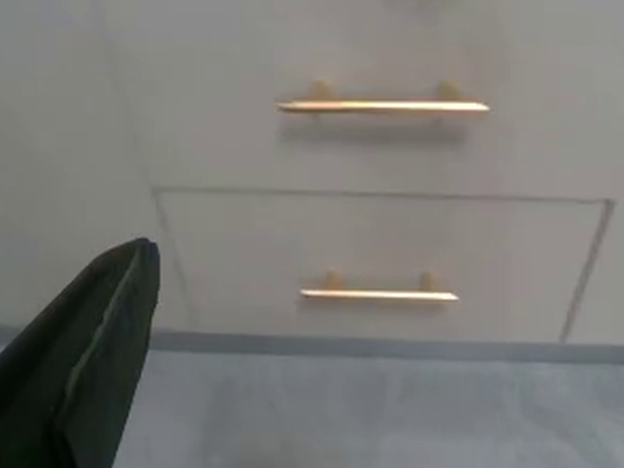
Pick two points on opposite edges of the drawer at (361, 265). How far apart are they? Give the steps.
Actual size: about 36.8 cm
Opposite edges: (180, 261), (580, 272)
Size in pixels = sqrt((580 - 180)^2 + (272 - 261)^2) = 400 px
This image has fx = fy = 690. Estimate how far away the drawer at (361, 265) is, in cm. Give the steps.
Depth = focal length * actual size / size in pixels = 690 * 36.8 / 400 = 63.5 cm
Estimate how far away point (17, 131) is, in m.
0.530
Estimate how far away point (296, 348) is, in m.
0.781
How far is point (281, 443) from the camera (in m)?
0.724
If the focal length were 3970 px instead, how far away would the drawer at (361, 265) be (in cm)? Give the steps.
Depth = focal length * actual size / size in pixels = 3970 * 36.8 / 400 = 365.2 cm
